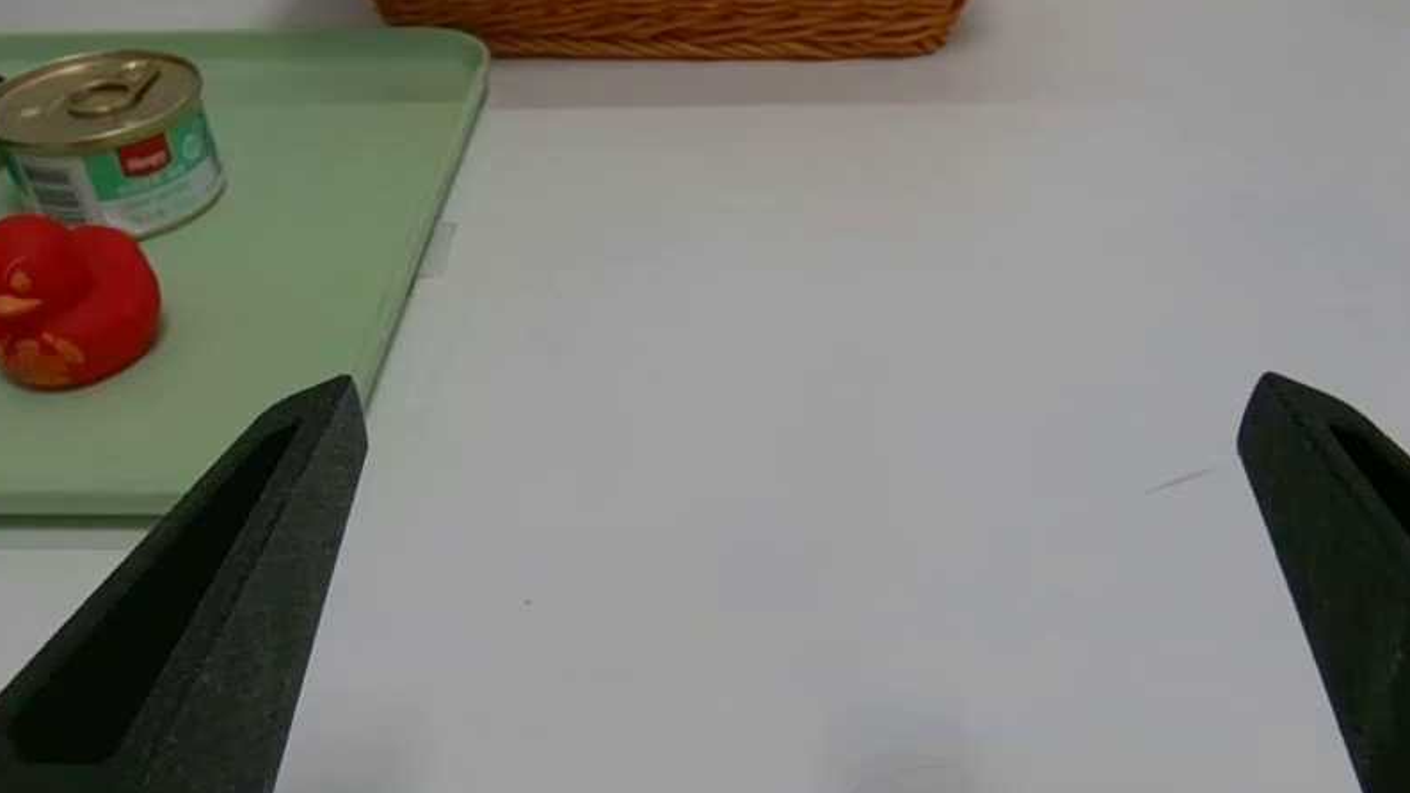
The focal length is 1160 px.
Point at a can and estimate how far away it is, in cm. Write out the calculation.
Pixel: (93, 123)
Endpoints: (7, 170), (206, 123)
Size in the image = √((206 - 7)² + (170 - 123)²) = 204 px
True size ≈ 5.8 cm
Distance = focal length · true size / size in the image = 1160 · 5.8 / 204 = 33.0 cm
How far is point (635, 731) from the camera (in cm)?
22.1
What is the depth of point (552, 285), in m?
0.34
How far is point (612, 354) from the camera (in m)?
0.31
